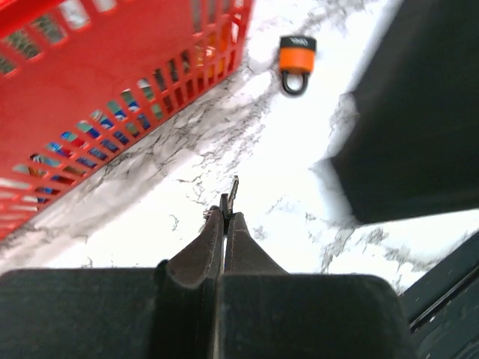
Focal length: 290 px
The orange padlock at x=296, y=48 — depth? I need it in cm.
Around 35 centimeters.
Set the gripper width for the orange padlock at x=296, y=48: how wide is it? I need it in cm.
It's about 4 centimeters across.
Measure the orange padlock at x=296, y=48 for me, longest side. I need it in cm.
It's about 7 centimeters long.
